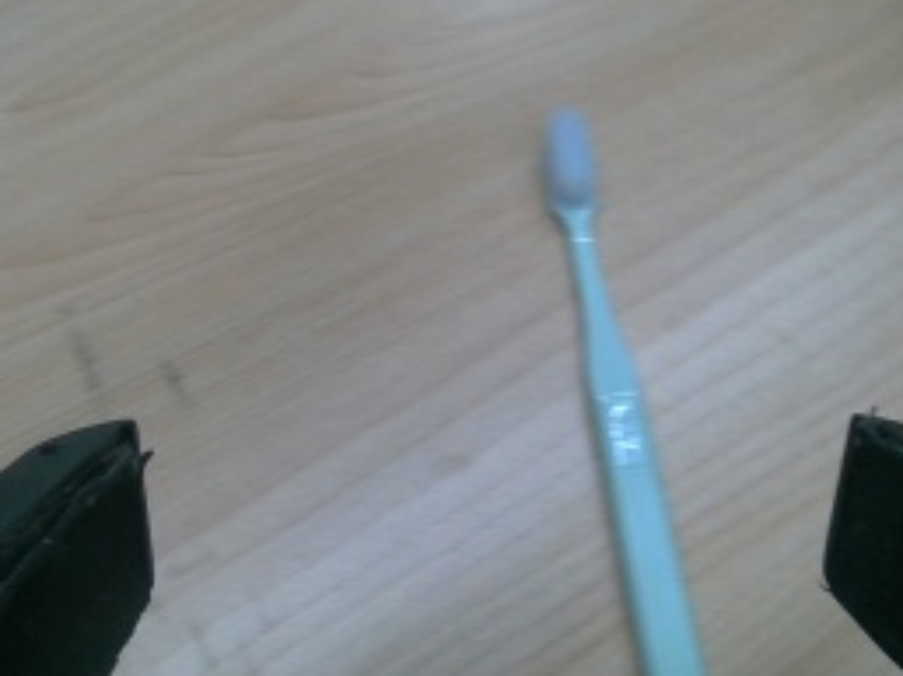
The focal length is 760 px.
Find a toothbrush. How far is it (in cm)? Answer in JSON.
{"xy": [628, 495], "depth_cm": 18.2}
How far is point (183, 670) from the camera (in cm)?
18.2
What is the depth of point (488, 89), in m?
0.233
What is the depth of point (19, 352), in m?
0.218
